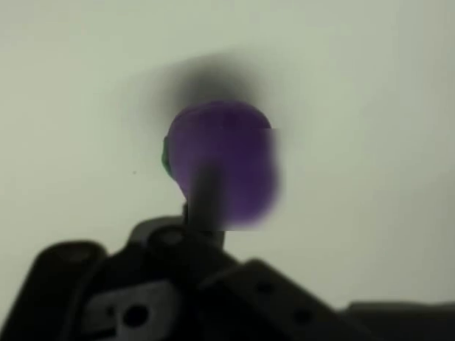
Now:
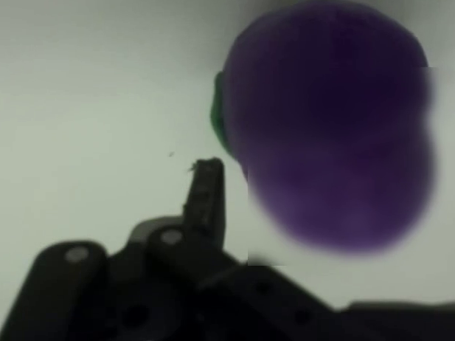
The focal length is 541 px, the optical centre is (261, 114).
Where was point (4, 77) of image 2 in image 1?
[31, 136]
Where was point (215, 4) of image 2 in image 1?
[157, 96]
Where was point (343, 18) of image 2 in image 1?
[222, 119]
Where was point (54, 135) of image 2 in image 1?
[60, 167]
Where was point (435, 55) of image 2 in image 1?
[276, 122]
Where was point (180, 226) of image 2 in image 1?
on the gripper
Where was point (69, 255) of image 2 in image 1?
on the gripper
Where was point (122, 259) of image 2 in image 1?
on the gripper
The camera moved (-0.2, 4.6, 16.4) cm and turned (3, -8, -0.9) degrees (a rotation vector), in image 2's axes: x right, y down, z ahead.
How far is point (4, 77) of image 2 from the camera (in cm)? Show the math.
Match in image 1: (31, 136)
Lens distortion: small
With the camera's turn undone = (31, 136) rotated by (-3, 8, 0.9) degrees = (115, 160)
Disparity in x = 115 - 4 = 111 px
Pixels from centre = 115 - 261 = -146 px
Depth = (focal length * move right - pixels from centre * move ahead) / disparity = (541 * (-0.2) - (-146) * 16.4) / 111 = (-108.2 - (-2394.4)) / 111 = 2286.2 / 111 = 20.6 cm
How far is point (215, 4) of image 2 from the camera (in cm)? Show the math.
Match in image 1: (157, 96)
Lens distortion: small
With the camera's turn undone = (157, 96) rotated by (-3, 8, 0.9) degrees = (234, 123)
Disparity in y = 123 - 4 = 119 px
Pixels from centre = 123 - 114 = 9 px
Depth = (focal length * move down - pixels from centre * move ahead) / disparity = (541 * 4.6 - 9 * 16.4) / 119 = (2488.6 - 147.6) / 119 = 2341 / 119 = 19.7 cm
